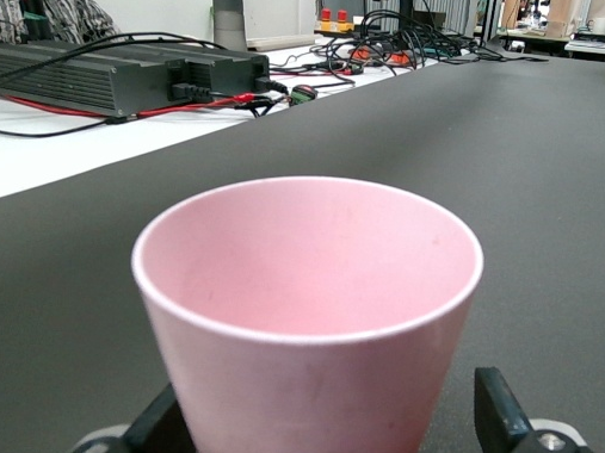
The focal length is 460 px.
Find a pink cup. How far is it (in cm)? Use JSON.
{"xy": [308, 298], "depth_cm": 14.7}
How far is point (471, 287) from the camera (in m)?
0.092
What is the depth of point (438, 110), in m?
0.650
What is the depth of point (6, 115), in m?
0.512
